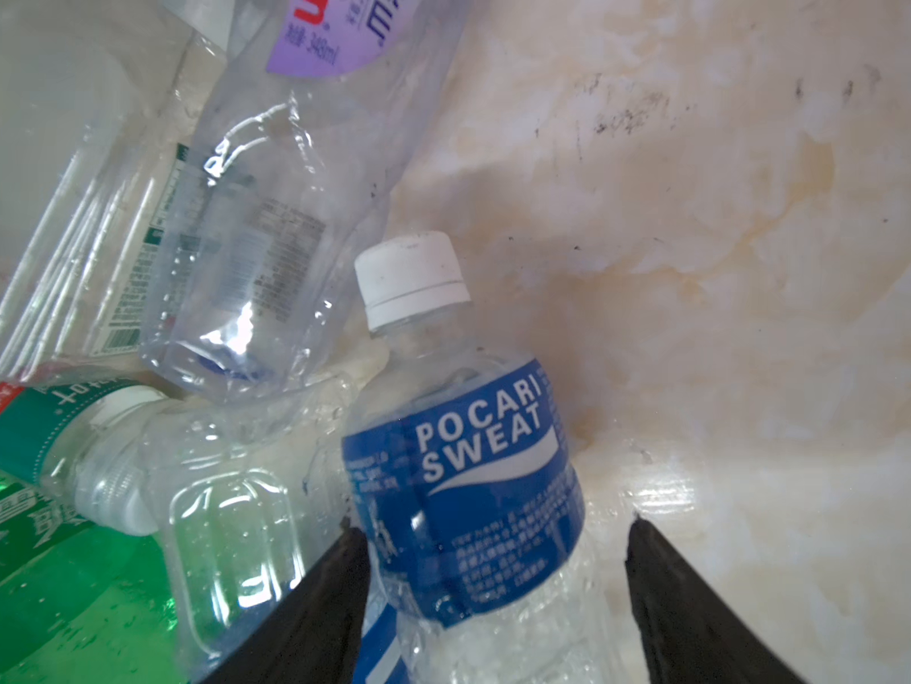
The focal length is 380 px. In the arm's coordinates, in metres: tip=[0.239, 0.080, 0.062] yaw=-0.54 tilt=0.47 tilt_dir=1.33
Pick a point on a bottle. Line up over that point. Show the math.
Bottle: pixel (453, 443)
Spot straight below the gripper: (502, 547)
Offset right in the picture ≈ -0.012 m
Offset up in the picture ≈ 0.024 m
Picture right, in the arm's axes = (cos(yaw), sin(yaw)) = (cos(-0.54), sin(-0.54)) = (0.858, -0.514)
Picture up, in the arm's axes = (-sin(yaw), cos(yaw)) = (0.514, 0.858)
Move = offset right · picture right + offset up · picture up = -0.012 · (0.858, -0.514) + 0.024 · (0.514, 0.858) = (0.002, 0.027) m
New position = tip + move = (0.239, 0.080) + (0.002, 0.027) = (0.241, 0.107) m
Distance to move = √(0.002² + 0.027²) = 0.027 m
Lined up to begin with (within 0.02 m)? 0.027 ≥ 0.02, so no
